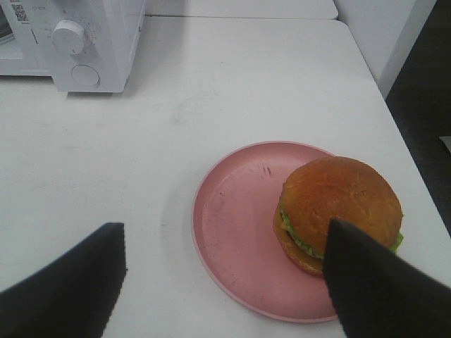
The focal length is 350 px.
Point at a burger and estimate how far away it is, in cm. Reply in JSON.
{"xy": [337, 211], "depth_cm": 30.2}
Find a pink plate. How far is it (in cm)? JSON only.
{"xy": [232, 233], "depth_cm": 38.5}
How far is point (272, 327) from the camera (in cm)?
33.0
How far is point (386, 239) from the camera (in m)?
0.304
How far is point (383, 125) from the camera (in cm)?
51.3
